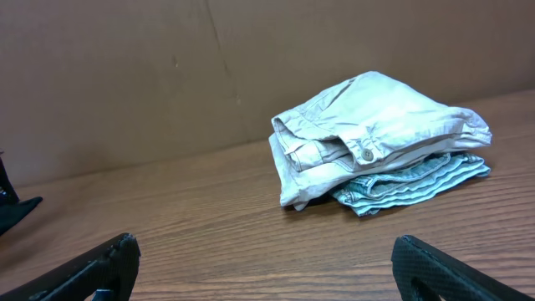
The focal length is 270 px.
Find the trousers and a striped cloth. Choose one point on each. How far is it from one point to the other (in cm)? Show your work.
Trousers: at (377, 125), depth ≈ 36.2 cm
Striped cloth: at (410, 181), depth ≈ 35.2 cm
Offset across the image ≈ 8.4 cm
Depth offset = 36.2 - 35.2 = 1.0 cm
Distance = √(offset across the image² + depth offset²) = √(8.4² + 1.0²) = 8.5 cm
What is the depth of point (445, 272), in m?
0.07
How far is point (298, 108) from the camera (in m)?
0.52
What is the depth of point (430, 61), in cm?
53.4
